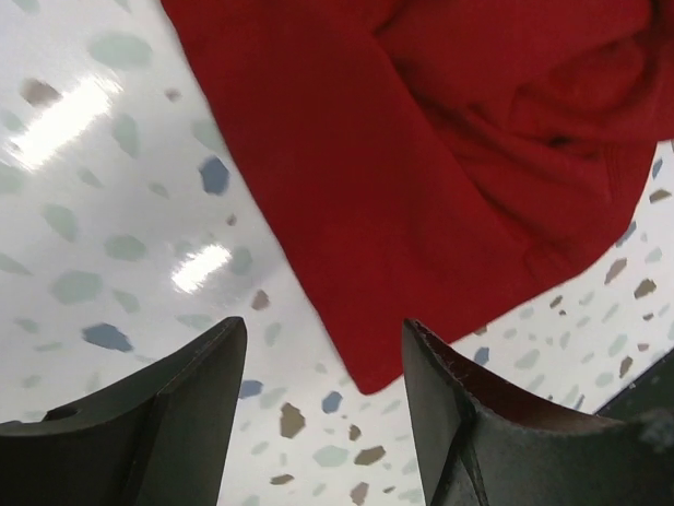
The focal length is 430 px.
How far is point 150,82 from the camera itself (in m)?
0.16

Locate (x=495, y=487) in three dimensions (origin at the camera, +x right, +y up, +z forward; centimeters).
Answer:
(2.3, -3.4, 6.0)

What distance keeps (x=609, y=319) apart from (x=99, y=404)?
32.0cm

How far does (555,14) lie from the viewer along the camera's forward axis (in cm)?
15.0

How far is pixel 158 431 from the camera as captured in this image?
7.7cm

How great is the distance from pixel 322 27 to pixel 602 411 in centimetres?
35.1

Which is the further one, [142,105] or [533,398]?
[142,105]

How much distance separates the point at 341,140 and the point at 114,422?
0.459 feet

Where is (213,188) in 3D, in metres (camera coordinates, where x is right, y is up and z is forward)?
(-0.053, 0.028, 0.183)

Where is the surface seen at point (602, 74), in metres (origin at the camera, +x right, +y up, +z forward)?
(0.126, 0.085, 0.199)

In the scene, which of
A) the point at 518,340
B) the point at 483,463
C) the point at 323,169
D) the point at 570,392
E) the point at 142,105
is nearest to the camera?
the point at 483,463

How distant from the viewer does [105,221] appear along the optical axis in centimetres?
17.5

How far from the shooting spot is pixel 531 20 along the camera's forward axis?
0.15 m

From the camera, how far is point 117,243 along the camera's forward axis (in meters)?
0.18

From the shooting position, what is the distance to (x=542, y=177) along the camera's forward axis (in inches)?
7.99

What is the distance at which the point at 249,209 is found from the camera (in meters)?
0.19

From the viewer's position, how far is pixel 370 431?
266 millimetres

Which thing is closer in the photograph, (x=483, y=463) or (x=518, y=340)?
(x=483, y=463)

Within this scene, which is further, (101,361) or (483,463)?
(101,361)

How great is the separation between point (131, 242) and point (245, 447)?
135mm

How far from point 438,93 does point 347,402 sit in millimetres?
178

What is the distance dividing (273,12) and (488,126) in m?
0.10

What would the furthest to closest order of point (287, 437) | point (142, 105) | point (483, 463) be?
point (287, 437) > point (142, 105) > point (483, 463)
